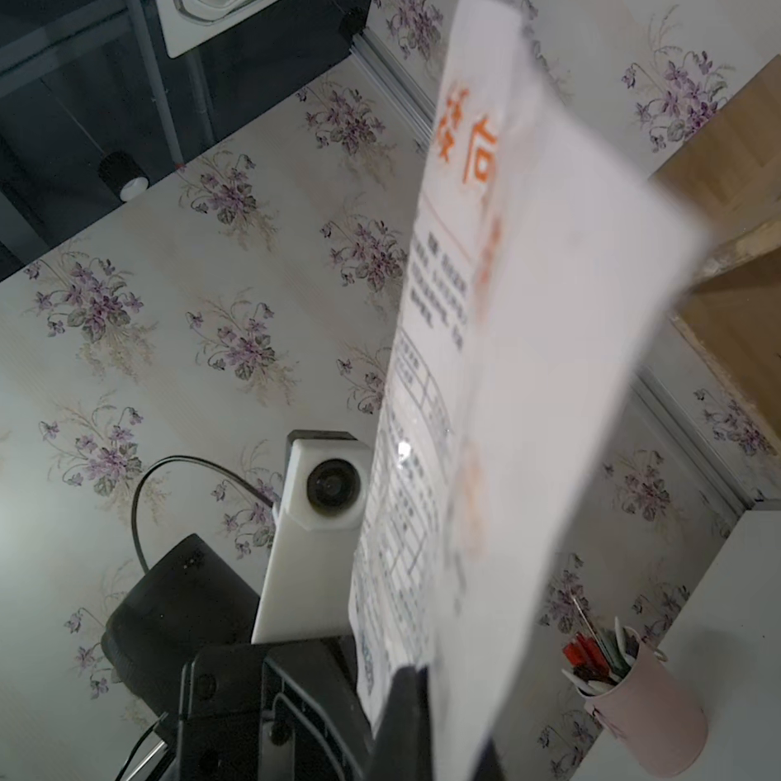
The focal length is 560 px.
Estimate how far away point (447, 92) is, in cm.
9.5
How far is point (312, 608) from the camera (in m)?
0.218
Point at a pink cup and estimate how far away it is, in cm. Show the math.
Position in the image: (650, 711)
Endpoints: (622, 680), (696, 757)
Size in the image = sqrt((696 - 622)^2 + (757 - 680)^2) = 107 px
Real size ≈ 11.7 cm
Distance from the camera = focal length * real size / size in the image = 560 * 11.7 / 107 = 61.2 cm
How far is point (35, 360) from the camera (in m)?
0.697
